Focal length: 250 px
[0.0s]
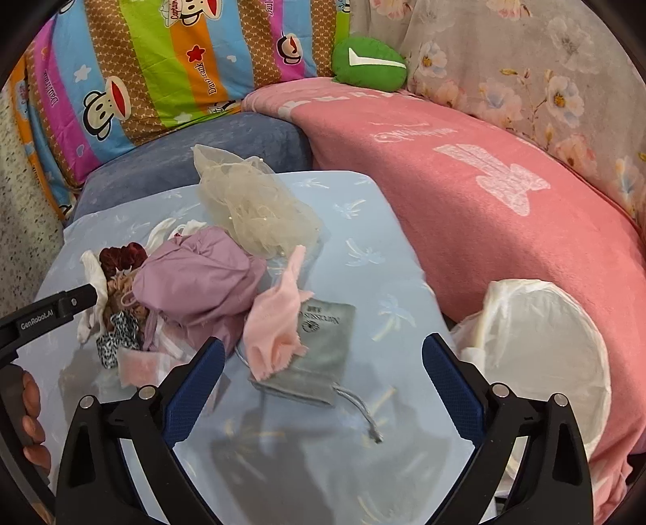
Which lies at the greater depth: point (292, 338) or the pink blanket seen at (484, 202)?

The pink blanket seen at (484, 202)

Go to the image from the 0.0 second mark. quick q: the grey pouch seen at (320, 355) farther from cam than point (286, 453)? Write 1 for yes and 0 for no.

1

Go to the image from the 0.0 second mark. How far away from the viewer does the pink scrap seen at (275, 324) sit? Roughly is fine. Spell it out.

One hundred eighty-four millimetres

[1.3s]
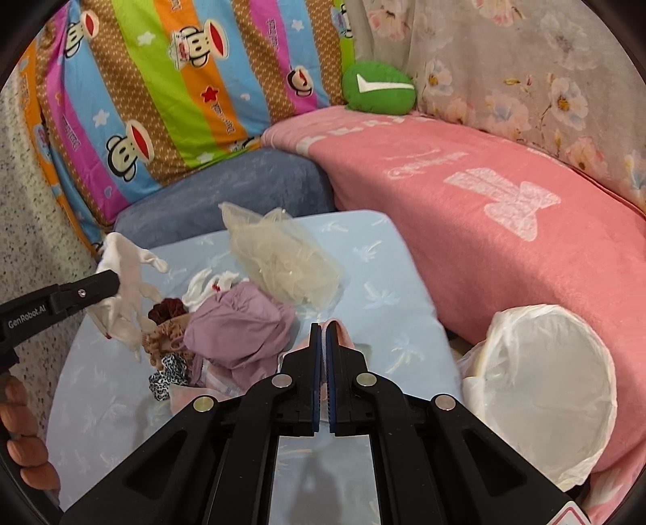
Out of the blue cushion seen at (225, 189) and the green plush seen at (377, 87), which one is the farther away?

The green plush

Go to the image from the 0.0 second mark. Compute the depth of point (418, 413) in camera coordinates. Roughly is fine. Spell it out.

One hundred sixty-five millimetres

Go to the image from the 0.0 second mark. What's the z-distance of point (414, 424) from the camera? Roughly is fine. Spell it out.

One hundred sixty millimetres

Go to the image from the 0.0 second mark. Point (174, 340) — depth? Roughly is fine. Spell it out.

One hundred eighty-three millimetres

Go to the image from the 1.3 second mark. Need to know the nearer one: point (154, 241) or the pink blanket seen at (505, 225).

The pink blanket seen at (505, 225)

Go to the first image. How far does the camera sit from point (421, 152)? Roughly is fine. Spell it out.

Three hundred eighty-three millimetres

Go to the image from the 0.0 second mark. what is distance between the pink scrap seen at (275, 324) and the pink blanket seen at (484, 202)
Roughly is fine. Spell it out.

Three hundred twenty-nine millimetres

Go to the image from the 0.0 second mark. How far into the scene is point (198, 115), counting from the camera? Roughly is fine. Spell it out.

Seven hundred thirty-three millimetres

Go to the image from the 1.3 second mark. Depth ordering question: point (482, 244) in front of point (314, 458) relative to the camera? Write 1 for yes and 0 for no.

0

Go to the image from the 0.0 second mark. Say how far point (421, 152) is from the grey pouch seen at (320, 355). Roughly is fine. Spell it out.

Three hundred eighty millimetres

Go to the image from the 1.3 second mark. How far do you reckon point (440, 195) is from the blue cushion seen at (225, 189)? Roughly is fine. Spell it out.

Five hundred seventy-nine millimetres

